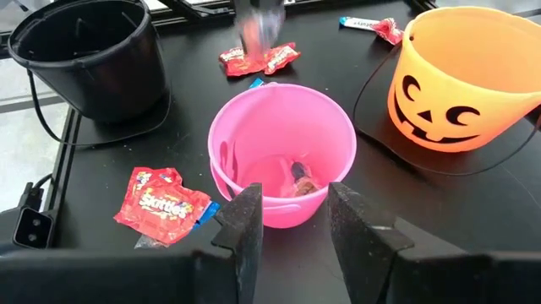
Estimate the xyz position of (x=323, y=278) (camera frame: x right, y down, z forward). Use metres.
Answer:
(0.058, 0.141, 0.301)

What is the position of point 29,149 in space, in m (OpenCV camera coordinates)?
(-1.285, -0.001, 1.443)

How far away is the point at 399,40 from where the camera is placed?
529mm

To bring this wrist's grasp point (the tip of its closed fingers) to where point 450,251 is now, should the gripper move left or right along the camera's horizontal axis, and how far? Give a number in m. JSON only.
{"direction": "right", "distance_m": 0.029}

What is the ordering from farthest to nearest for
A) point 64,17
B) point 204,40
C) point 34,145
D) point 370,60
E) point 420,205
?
1. point 34,145
2. point 204,40
3. point 370,60
4. point 64,17
5. point 420,205

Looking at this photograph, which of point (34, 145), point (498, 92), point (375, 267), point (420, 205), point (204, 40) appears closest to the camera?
point (375, 267)

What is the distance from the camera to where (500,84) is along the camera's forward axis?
14.73 inches

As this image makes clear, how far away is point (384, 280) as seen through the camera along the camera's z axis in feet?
0.214

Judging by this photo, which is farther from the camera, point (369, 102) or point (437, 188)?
point (369, 102)

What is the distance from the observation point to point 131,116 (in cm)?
41.6

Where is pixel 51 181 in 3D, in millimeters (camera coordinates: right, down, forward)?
(-304, 44, 376)

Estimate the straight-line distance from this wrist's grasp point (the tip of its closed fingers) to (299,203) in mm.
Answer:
129

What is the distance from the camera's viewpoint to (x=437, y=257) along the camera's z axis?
0.163 ft

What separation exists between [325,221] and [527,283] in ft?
1.027

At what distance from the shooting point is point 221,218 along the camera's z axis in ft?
0.241

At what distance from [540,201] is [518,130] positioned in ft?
0.398

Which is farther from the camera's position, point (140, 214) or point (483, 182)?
point (483, 182)

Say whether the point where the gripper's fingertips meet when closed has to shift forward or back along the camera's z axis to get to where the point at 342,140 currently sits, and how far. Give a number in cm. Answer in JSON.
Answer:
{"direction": "forward", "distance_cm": 17.9}

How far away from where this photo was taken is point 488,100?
10.95 inches

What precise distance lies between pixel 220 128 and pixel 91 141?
258 mm

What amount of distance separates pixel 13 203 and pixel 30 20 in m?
1.317

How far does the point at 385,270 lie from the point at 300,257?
0.267m

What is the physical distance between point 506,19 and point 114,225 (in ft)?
1.853

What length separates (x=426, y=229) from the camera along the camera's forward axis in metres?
0.330

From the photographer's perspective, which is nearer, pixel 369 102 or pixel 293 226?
pixel 293 226

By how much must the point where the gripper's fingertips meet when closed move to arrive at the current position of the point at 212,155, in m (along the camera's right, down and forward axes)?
(-0.064, -0.013, 0.145)

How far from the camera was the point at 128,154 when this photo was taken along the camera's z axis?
1.325 ft
